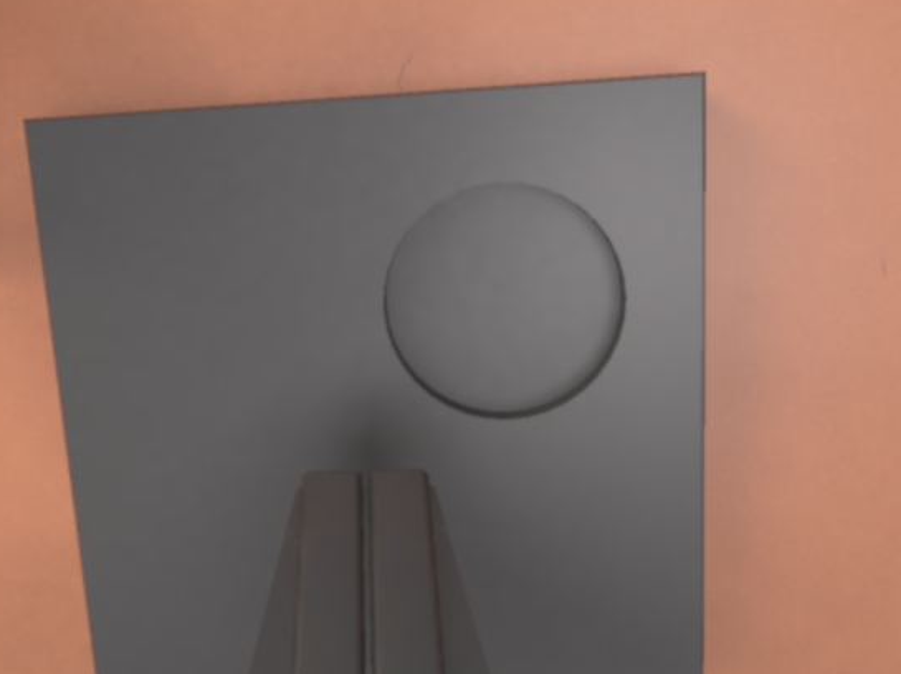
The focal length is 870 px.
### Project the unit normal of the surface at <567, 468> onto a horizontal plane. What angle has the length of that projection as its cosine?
90°

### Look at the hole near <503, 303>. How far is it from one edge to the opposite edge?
3.4 cm

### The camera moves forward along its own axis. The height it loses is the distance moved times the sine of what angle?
79°

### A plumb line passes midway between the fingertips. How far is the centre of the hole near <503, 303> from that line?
3.1 cm

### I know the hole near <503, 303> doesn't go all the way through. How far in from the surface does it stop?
0.4 cm

